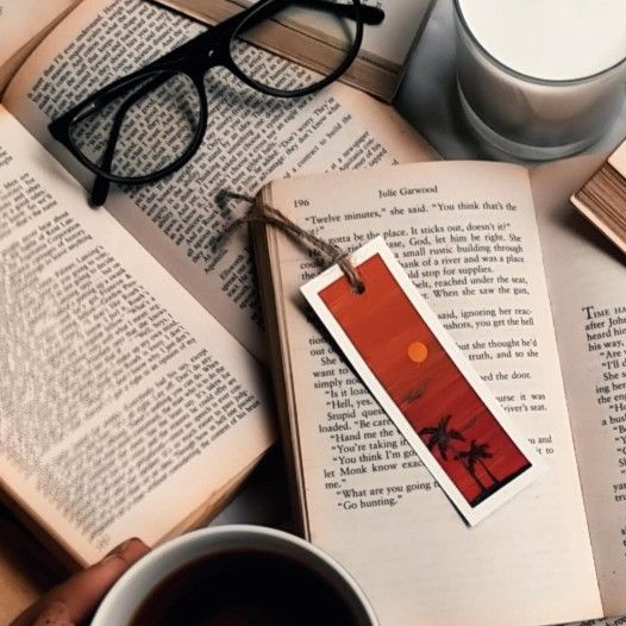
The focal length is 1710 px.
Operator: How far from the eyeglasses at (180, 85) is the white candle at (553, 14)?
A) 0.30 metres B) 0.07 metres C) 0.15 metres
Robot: C
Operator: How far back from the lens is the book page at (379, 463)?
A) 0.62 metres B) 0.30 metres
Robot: A
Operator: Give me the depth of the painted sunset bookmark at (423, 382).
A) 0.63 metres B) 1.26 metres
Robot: A
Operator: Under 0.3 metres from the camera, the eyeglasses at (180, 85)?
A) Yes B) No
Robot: B
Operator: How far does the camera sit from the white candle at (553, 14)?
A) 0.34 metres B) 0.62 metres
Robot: B
